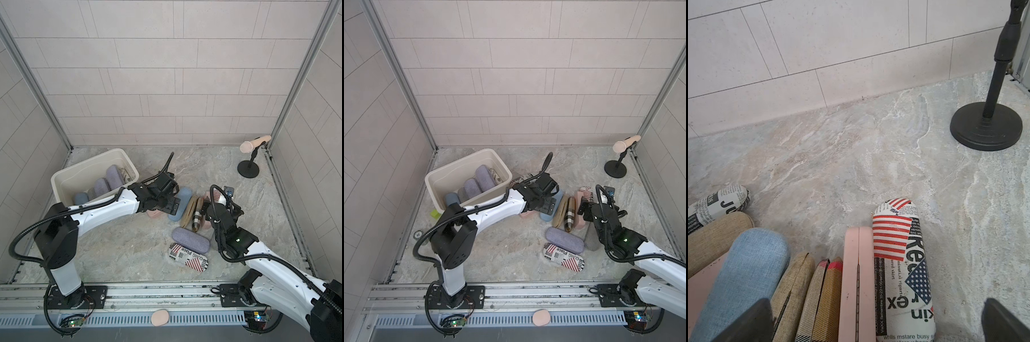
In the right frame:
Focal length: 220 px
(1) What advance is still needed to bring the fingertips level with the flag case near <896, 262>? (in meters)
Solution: around 0.114 m
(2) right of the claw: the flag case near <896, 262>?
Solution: yes
